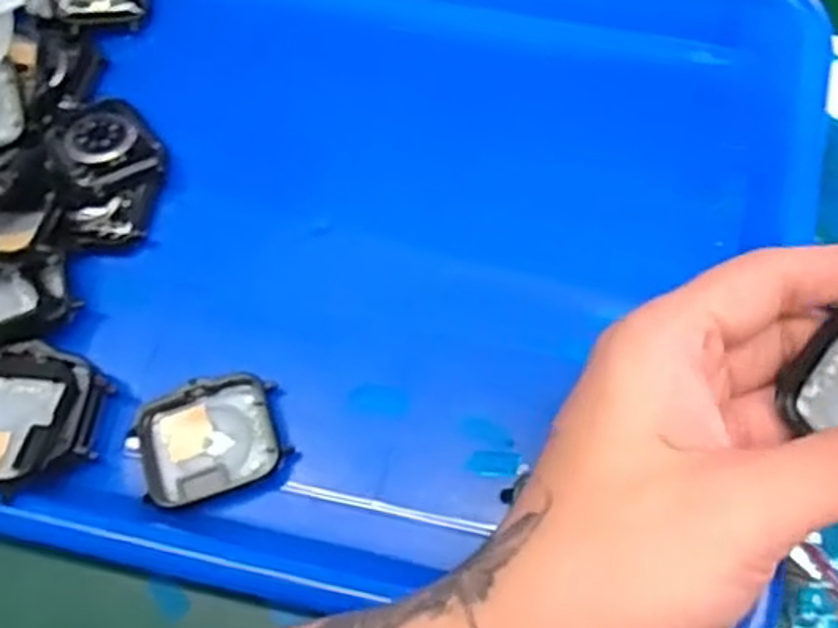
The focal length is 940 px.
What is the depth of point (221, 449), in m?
0.304
